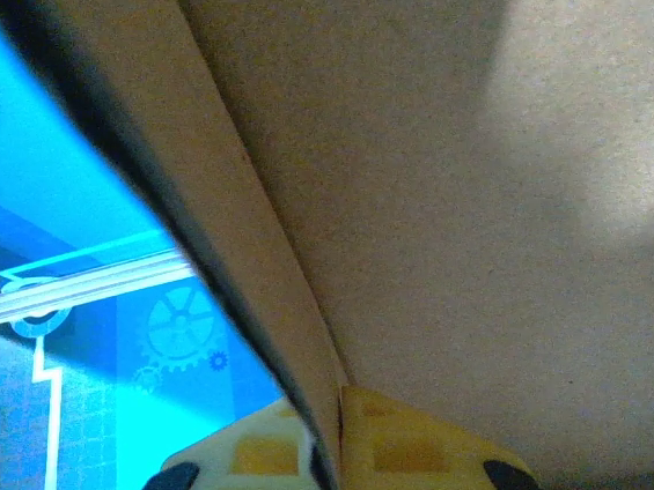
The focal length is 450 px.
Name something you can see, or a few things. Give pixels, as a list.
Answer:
- main panel [483, 194]

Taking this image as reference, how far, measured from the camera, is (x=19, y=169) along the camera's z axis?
0.519 meters

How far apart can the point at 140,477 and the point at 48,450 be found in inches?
6.56

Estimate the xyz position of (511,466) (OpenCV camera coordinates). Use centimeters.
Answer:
(2.5, 3.0, 6.1)

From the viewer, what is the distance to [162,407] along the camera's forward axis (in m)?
0.689

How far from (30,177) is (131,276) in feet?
0.860

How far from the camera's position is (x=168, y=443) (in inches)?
26.24

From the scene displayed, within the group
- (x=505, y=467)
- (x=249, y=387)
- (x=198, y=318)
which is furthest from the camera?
(x=198, y=318)

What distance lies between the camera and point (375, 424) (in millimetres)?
74

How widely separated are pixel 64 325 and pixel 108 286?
106 millimetres

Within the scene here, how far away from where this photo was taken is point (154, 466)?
0.658 meters

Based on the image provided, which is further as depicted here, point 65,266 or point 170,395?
point 65,266

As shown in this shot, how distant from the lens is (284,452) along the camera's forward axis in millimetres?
72

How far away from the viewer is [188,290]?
0.753 meters

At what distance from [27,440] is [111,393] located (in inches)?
5.90

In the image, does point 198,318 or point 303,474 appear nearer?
point 303,474

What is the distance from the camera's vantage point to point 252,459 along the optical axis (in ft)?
0.232

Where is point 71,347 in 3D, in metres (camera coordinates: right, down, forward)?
(-0.426, 0.171, 0.755)
